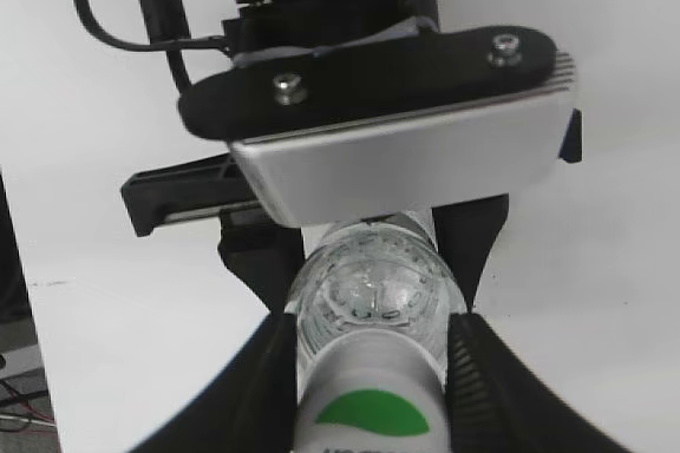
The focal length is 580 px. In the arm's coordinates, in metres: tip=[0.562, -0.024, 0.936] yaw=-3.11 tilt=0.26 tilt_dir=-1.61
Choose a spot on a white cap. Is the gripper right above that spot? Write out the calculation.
White cap: at (368, 441)
Going straight down, the gripper lands at: (375, 358)
Offset right in the picture ≈ -0.001 m
Offset up in the picture ≈ -0.011 m
Picture right, in the arm's axes = (cos(yaw), sin(yaw)) = (cos(-3.11), sin(-3.11)) = (-1.000, -0.032)
Picture up, in the arm's axes = (-sin(yaw), cos(yaw)) = (0.032, -1.000)
Move = offset right · picture right + offset up · picture up = -0.001 · (-1.000, -0.032) + (-0.011) · (0.032, -1.000) = (0.001, 0.011) m
Target = tip + move = (0.562, -0.024) + (0.001, 0.011) = (0.563, -0.013) m
Distance to move = √(0.001² + 0.011²) = 0.011 m
Lined up (within 0.02 m)? 0.011 < 0.02, so yes
